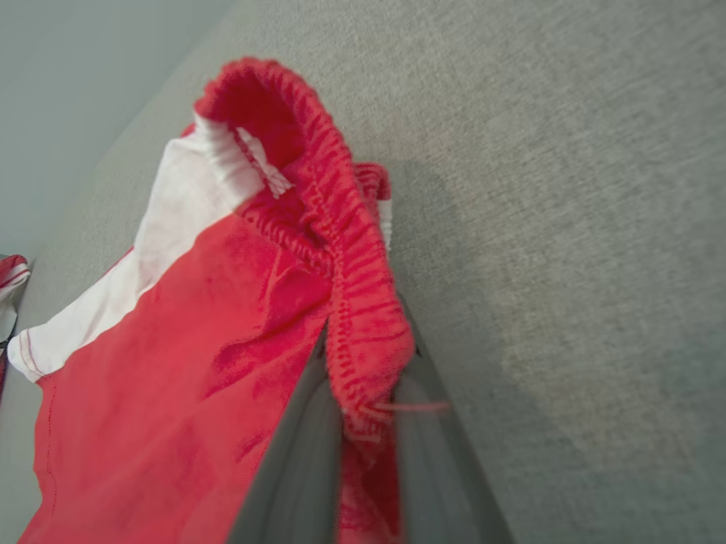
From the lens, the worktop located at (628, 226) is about 8.4 cm away.
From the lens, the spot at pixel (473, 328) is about 9.9 cm away.
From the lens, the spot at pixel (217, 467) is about 13.0 cm away.
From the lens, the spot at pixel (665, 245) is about 8.0 cm away.
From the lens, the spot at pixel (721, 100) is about 7.8 cm away.
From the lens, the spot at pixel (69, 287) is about 28.8 cm away.
